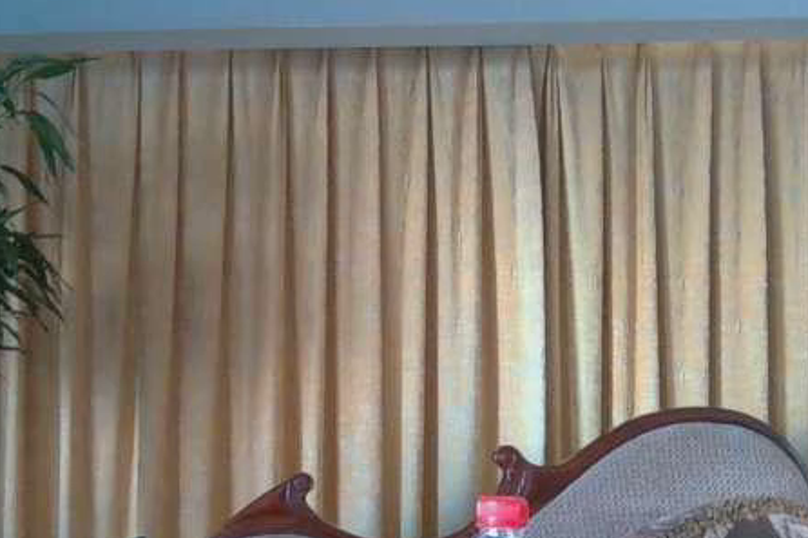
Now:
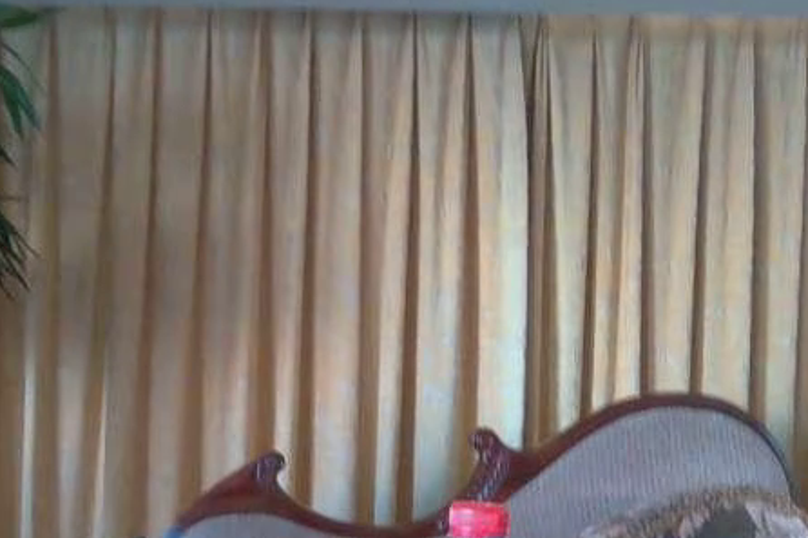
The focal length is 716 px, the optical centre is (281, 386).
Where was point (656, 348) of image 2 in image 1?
[675, 365]
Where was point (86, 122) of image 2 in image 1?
[114, 161]
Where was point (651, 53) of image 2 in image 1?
[658, 79]
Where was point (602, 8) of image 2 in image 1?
[608, 38]
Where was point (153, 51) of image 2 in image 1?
[177, 93]
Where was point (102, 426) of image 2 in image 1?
[134, 452]
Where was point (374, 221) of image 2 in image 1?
[393, 249]
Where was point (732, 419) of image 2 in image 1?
[753, 432]
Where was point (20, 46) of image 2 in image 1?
[53, 92]
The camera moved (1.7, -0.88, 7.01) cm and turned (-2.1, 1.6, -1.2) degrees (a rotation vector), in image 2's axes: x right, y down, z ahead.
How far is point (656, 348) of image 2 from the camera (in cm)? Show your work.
Match in image 1: (675, 365)
Lens distortion: small
With the camera's turn undone = (675, 365) rotated by (2.1, -1.6, 1.2) degrees = (651, 347)
Shift in x = 651 - 656 = -5 px, too small to triangulate
Depth by eye ≈ 242.8 cm
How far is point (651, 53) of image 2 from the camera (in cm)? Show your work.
Match in image 1: (658, 79)
Lens distortion: small
With the camera's turn undone = (658, 79) rotated by (2.1, -1.6, 1.2) degrees = (645, 60)
Shift in y = 60 - 53 = 7 px, too small to triangulate
Depth by eye ≈ 242.7 cm
